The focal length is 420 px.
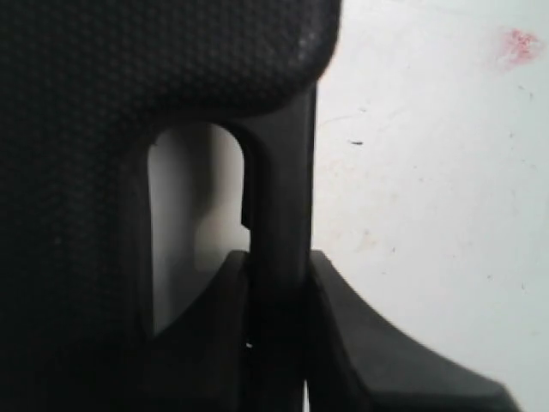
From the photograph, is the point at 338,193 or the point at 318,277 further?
the point at 338,193

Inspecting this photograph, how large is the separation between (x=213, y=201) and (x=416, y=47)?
8.3 centimetres

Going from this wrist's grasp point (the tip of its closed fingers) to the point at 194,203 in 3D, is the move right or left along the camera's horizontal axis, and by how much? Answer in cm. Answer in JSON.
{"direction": "left", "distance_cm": 2.6}

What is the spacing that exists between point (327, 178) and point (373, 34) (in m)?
0.048

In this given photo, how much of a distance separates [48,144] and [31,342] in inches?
1.43

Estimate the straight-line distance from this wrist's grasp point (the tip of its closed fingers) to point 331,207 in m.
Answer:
0.040

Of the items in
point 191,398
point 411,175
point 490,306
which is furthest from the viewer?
point 490,306

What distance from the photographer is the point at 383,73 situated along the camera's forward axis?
13.9 centimetres

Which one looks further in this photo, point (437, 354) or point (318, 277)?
point (318, 277)

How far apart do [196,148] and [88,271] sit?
5.9cm

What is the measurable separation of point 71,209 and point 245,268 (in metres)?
0.045

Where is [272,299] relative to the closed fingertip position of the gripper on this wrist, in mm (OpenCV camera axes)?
(-2, -5, -19)

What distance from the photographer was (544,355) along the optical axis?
7.46 inches

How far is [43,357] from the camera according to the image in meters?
0.078

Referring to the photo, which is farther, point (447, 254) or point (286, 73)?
point (447, 254)

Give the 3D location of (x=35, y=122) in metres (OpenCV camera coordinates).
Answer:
(-0.038, -0.010, 0.069)

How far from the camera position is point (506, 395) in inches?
2.15

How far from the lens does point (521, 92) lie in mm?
155

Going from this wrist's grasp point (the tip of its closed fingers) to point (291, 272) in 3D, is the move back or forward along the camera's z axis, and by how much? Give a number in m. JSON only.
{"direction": "back", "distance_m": 0.020}

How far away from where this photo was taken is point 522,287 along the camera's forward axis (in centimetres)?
17.7

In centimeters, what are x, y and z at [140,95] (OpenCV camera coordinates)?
(-2.2, -1.5, 7.1)

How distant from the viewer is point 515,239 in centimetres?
17.0

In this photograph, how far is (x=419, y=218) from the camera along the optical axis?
0.509 ft

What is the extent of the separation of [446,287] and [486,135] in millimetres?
60

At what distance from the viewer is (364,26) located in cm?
13.4

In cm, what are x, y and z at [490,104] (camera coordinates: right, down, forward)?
(7.7, -2.9, 15.2)

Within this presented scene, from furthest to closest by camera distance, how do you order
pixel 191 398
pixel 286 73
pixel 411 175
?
pixel 411 175 → pixel 286 73 → pixel 191 398
